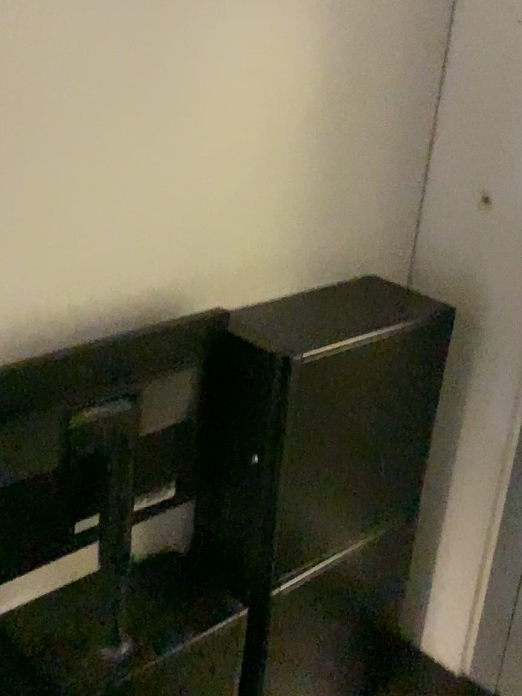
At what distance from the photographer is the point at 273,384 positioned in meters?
1.62

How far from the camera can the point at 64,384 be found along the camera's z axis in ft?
4.74

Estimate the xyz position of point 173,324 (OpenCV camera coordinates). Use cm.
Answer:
(-15, -4, 165)

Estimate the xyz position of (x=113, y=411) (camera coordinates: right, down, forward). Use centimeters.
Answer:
(-22, 10, 147)

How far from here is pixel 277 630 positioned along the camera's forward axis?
72.9 inches

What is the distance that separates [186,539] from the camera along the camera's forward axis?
1760mm

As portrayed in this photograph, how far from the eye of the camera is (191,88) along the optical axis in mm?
1494

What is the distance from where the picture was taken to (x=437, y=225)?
6.61ft

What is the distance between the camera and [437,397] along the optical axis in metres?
2.11

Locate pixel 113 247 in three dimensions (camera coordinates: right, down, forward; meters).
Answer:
(-0.23, -0.16, 1.51)

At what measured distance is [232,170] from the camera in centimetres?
162

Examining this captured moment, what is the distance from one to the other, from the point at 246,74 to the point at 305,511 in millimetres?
773

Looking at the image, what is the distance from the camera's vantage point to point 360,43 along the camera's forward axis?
5.66ft
